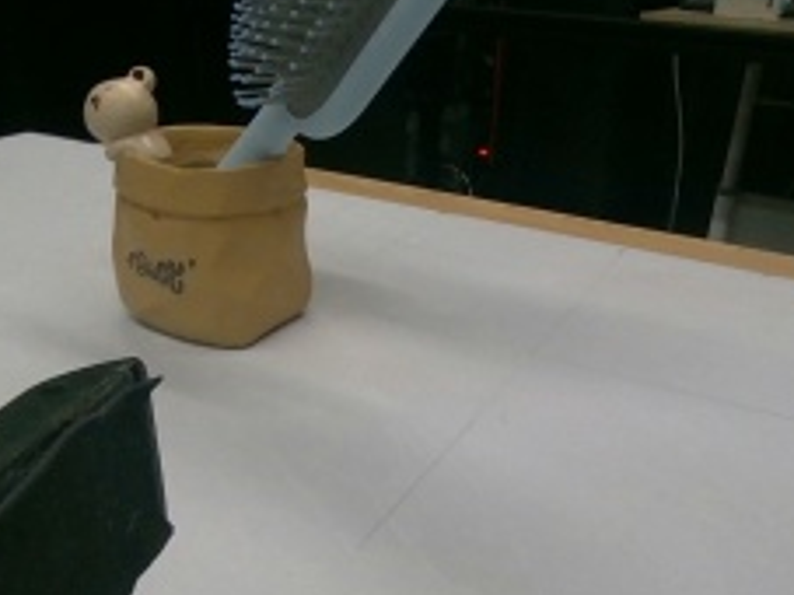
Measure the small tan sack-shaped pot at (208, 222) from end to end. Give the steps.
True size ≈ 7.8 cm
Opposite edges: (113, 236), (302, 236)
Size in the image = 302 − 113 = 189 px
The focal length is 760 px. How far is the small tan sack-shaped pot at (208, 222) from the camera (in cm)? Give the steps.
Distance from the camera = focal length × true size ÷ size in the image = 760 × 7.8 ÷ 189 = 31.4 cm
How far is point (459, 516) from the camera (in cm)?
23.4
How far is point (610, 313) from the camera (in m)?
0.367
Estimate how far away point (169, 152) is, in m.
0.306
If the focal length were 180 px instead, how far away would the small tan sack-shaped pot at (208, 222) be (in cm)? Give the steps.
Distance from the camera = focal length × true size ÷ size in the image = 180 × 7.8 ÷ 189 = 7.4 cm
